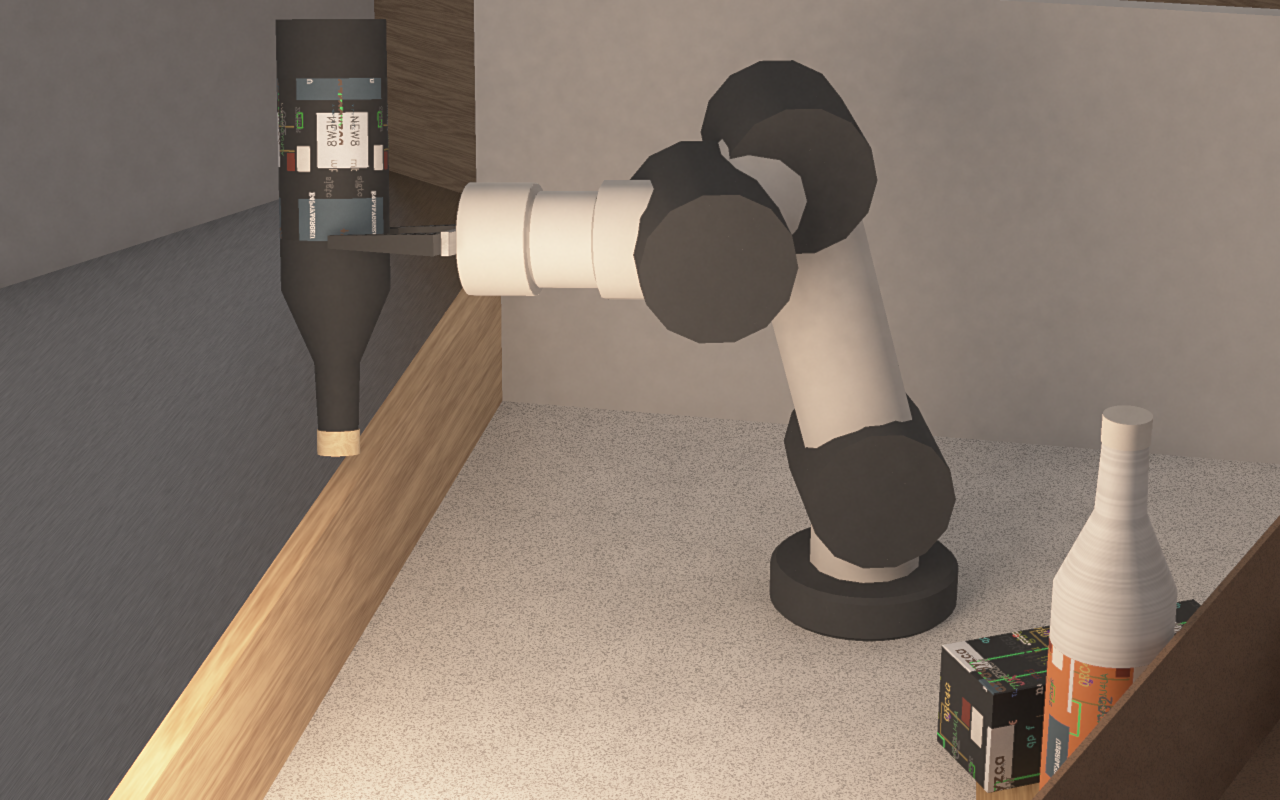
- Tell me how far into the scene the spot at (477,237) sits, measured from the camera. [meters] A rough figure will do. Use a full sentence.
- Looking through the camera, the spot at (477,237) is about 2.1 m away.
- The spot at (1086,647) and the spot at (161,399): which one is nearer to the camera? Use a full sentence.
- Comparing the spot at (1086,647) with the spot at (161,399), the nearer to the camera is the spot at (1086,647).
- From the camera's point of view, is the spot at (1114,22) or the spot at (726,168) farther away? Use a full sentence.
- Between the spot at (726,168) and the spot at (1114,22), the more distant from the lens is the spot at (1114,22).
- Who's farther from the camera here, the spot at (419,29) or the bottle at (1107,595)? Use a full sentence.
- Of the spot at (419,29) and the bottle at (1107,595), the one farther from the camera is the spot at (419,29).
- how far is the spot at (1114,22) from the bottle at (1107,595) in real life
[meters] A rough figure will do. Use a full sentence.
- The estimated distance from the spot at (1114,22) to the bottle at (1107,595) is 0.7 m.
- In this picture, how far from the camera is the spot at (337,708)? [meters] A rough figure will do. Use a full sentence.
- The distance from the camera to the spot at (337,708) is 2.1 m.
- What distance separates the spot at (337,708) from the spot at (161,399)? [meters] A rough figure will do. Use a full sentence.
- Between the spot at (337,708) and the spot at (161,399), the distance is 2.9 m.
